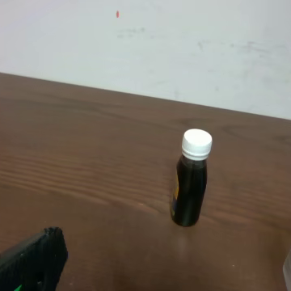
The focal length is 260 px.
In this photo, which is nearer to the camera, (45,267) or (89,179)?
(45,267)

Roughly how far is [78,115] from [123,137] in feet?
0.377

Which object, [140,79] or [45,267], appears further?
[140,79]

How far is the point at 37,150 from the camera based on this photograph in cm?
42.7

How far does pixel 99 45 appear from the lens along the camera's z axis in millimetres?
596

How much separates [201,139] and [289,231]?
171 millimetres

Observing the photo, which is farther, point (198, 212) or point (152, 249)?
point (198, 212)

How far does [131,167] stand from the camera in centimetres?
39.9

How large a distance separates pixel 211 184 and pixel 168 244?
12.4cm

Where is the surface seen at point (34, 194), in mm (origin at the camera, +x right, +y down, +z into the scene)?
(-135, 60, 345)

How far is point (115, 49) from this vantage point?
59.1 centimetres

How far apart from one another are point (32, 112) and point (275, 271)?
48.2cm

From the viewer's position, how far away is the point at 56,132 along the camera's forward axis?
471 mm

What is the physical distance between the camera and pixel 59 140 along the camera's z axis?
450 millimetres

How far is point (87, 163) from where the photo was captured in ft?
1.320

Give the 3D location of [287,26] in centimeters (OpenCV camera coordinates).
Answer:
(27.7, -23.5, 47.8)

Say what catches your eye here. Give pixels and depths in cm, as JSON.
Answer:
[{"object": "bright white wall", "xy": [247, 48], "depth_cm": 51.8}, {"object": "dark bottle", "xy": [190, 194], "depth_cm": 27.8}]

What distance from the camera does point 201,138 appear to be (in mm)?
259
